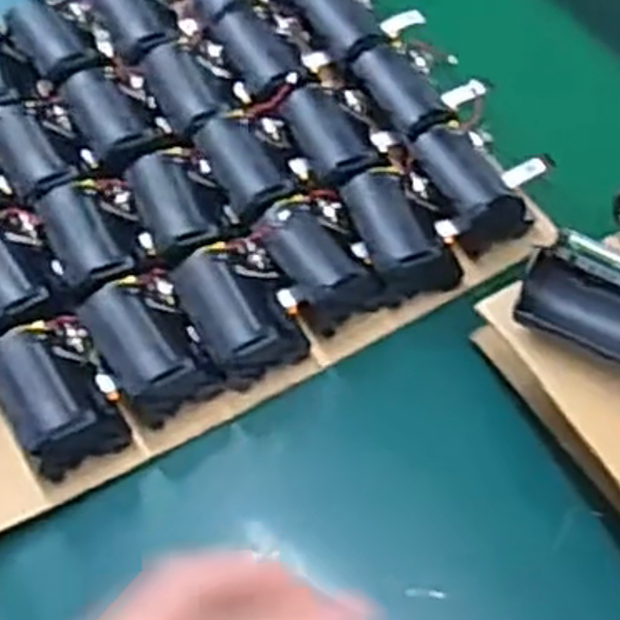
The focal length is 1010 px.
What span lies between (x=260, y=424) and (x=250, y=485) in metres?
0.032

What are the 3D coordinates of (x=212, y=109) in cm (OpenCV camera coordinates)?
(-5.5, -11.4, 58.6)

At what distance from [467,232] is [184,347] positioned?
166 millimetres

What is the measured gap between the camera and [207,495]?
51.0 centimetres

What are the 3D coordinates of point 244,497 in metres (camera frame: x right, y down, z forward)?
(-0.033, 0.095, 0.512)

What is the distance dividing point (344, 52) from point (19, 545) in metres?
0.325

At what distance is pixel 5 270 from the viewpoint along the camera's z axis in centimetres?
52.0

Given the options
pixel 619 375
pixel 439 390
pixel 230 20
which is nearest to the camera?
pixel 619 375

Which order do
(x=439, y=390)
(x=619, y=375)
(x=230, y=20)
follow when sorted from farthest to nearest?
(x=230, y=20) > (x=439, y=390) > (x=619, y=375)

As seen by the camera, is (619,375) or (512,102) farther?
(512,102)

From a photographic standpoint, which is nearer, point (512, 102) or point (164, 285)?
point (164, 285)

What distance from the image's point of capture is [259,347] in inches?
19.73

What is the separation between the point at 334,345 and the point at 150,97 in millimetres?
197

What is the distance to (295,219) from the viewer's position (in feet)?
1.729

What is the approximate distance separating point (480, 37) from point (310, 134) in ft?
0.631

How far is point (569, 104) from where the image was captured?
0.657 m

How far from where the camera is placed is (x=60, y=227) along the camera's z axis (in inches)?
21.44

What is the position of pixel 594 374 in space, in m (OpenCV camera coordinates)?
(0.130, 0.029, 0.454)

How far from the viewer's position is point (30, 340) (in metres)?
0.497

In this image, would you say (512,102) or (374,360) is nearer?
(374,360)

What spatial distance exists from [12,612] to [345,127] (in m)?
0.304

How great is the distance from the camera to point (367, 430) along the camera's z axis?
1.716 feet

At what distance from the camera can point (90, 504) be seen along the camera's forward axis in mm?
498
